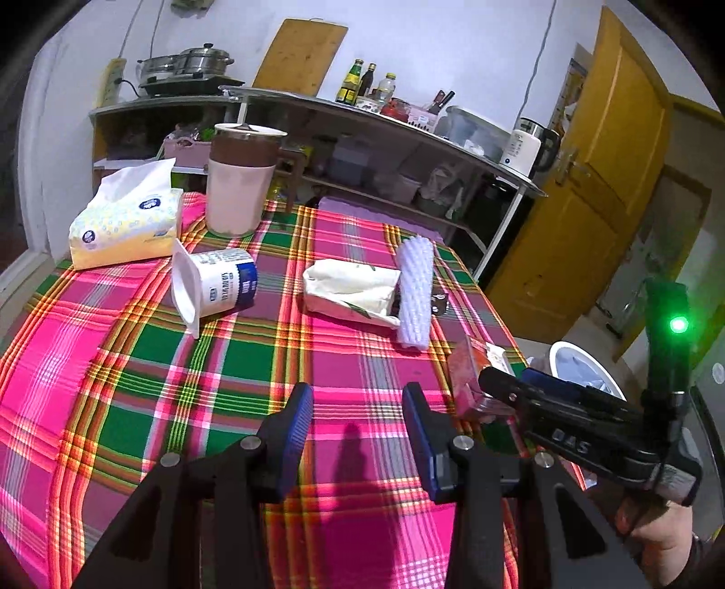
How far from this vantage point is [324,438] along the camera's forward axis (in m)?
0.168

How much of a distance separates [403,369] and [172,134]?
3.571ft

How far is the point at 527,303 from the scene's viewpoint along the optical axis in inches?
48.04

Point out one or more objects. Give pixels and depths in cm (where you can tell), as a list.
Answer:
- cream wrapper (351, 292): 25.5 cm
- carton (469, 376): 21.3 cm
- tipped yogurt cup (212, 282): 18.4 cm
- white foam net sleeve (415, 290)
- pink-and-brown jug (239, 181): 26.5 cm
- tissue pack (124, 215)

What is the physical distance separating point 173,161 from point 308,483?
0.356 metres

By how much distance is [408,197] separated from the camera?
3.705 feet

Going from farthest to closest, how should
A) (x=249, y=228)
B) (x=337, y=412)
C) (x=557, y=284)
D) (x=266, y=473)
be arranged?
1. (x=557, y=284)
2. (x=249, y=228)
3. (x=337, y=412)
4. (x=266, y=473)

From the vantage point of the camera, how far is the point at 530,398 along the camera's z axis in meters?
0.133

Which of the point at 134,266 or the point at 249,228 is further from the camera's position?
the point at 249,228

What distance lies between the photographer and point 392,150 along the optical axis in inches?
42.63

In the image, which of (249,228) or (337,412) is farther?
(249,228)

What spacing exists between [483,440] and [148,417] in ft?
0.822

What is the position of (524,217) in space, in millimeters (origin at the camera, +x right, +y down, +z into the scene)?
(696, -419, 976)

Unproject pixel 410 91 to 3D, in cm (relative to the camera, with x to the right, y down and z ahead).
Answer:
(23.0, -101.7, 93.6)

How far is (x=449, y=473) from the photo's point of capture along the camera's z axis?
6.7 centimetres

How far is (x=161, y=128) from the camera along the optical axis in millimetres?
689

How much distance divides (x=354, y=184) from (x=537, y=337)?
1314 millimetres

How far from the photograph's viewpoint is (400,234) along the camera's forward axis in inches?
18.13
